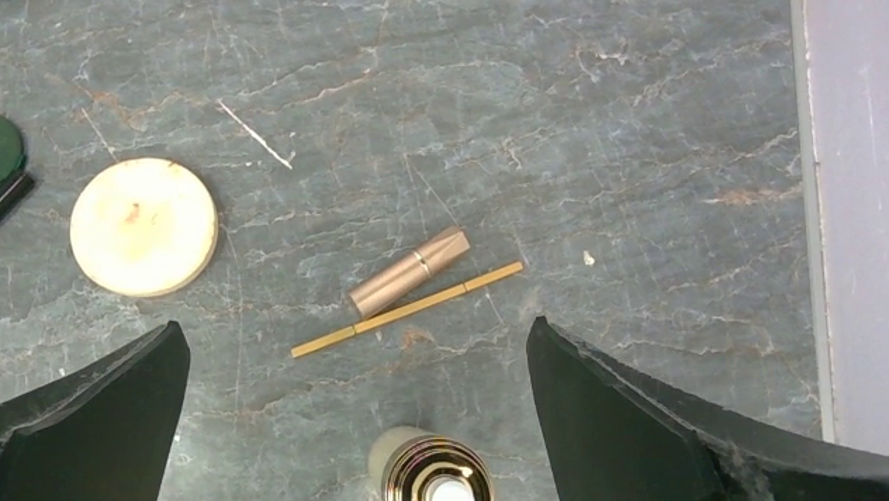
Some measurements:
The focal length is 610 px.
Question: From the camera's view, is it false that the rose-gold tube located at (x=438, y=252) is to the left of the gripper?
A. yes
B. no
Answer: A.

Question: If someone said the camera shows the rose-gold tube on the gripper's left, would you disagree or agree?
A. agree
B. disagree
Answer: B.

